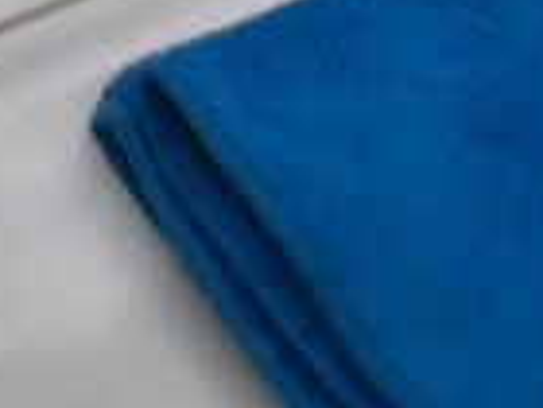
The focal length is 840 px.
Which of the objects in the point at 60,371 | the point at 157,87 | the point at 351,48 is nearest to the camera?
the point at 60,371

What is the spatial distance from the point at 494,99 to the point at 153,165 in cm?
8.0

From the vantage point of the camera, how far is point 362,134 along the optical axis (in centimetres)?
18.7

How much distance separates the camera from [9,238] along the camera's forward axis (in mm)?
164

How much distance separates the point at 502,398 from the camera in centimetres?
16.1

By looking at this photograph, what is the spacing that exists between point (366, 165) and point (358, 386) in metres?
0.049

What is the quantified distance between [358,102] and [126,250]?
62 mm

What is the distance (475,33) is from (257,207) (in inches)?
3.08

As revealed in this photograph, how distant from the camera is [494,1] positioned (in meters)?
0.218

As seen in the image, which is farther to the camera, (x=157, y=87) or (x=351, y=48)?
(x=351, y=48)

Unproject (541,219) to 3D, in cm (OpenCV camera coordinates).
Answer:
(5.4, 0.3, 18.6)

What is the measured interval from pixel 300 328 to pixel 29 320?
2.02 inches

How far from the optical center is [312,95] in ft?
0.622

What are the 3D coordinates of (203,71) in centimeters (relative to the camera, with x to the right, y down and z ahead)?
(-1.5, -2.8, 18.3)

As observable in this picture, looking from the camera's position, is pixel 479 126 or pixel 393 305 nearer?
pixel 393 305

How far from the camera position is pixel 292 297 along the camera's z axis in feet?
0.533

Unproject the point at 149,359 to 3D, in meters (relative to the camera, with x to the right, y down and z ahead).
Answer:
(-0.023, 0.029, 0.158)

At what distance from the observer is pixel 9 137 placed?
17.6cm

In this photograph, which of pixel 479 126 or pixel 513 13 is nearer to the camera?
pixel 479 126

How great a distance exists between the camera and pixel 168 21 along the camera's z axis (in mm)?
206

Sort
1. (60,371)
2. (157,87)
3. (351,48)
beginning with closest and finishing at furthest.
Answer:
(60,371) → (157,87) → (351,48)

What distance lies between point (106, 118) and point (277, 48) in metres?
0.043

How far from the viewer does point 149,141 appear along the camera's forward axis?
0.176 metres
